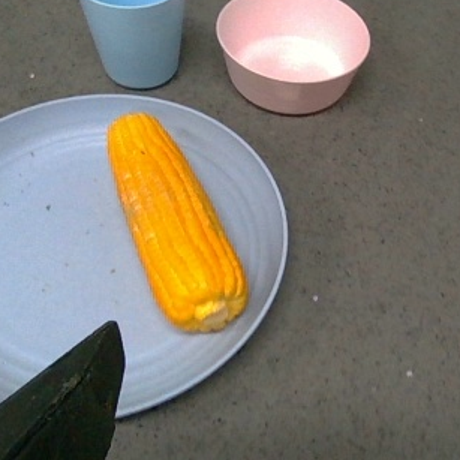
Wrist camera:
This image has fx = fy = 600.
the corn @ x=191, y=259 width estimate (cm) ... 4.8
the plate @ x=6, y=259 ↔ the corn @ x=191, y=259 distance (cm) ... 12.2
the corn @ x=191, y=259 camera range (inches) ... 12.4
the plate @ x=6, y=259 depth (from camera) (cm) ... 35.0
